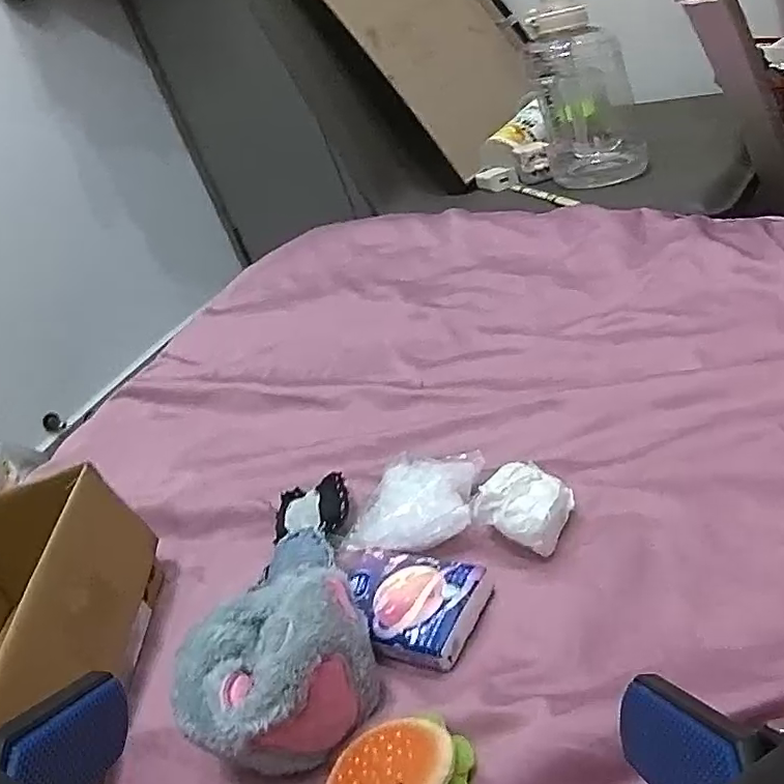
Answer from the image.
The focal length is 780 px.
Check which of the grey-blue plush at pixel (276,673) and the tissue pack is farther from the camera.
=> It would be the tissue pack.
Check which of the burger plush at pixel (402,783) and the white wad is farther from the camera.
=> It would be the white wad.
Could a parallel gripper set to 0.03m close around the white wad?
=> Nope
